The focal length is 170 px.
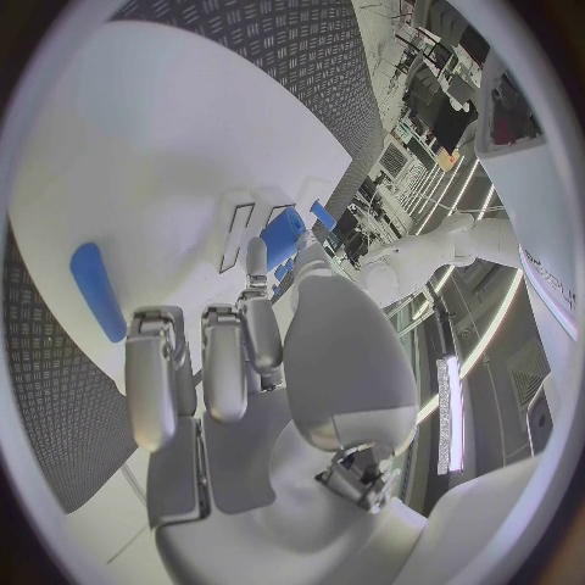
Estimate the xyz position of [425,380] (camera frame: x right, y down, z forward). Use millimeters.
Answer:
(2053, 1059, 1786)

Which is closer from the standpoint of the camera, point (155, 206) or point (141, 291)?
point (155, 206)

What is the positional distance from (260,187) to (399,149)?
284.9cm

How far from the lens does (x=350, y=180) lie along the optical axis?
36.8cm

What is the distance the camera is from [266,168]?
0.381 ft

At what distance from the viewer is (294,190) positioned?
173 mm

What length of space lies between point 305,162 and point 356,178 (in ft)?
1.14

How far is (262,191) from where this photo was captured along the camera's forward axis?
0.13 metres

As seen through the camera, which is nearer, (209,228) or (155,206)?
(155,206)

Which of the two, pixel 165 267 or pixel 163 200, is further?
pixel 165 267

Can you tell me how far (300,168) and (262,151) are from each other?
2.57 inches

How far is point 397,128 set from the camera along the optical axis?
6.656ft

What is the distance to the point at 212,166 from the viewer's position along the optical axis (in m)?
0.08

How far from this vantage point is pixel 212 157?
2.98 inches

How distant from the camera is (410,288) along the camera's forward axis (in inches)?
12.10

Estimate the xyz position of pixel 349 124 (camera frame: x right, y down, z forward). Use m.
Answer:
(0.084, -0.183, 0.170)

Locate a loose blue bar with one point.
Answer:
(96, 290)

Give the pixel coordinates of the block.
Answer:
[283, 235]

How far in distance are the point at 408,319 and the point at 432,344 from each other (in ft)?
1.74
